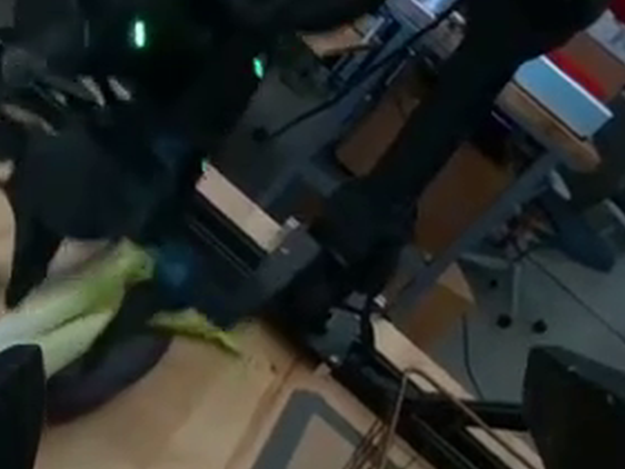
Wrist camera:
Which object lies further away from the lens, the surface at (114, 383) or the surface at (394, 98)?
surface at (394, 98)
For this image, determine the depth of the surface at (577, 245). (Unit: inches) Round it.
146
please estimate depth for the surface at (259, 416)
(Unit: inches) Round it.
24
Which is further off, the surface at (216, 245) or the surface at (423, 114)?
surface at (216, 245)
What's the camera's distance to the surface at (245, 350) (inches)? Round it.
26
Using depth, how far is the surface at (423, 114) from the surface at (259, 416) (inches)? Round it.
11
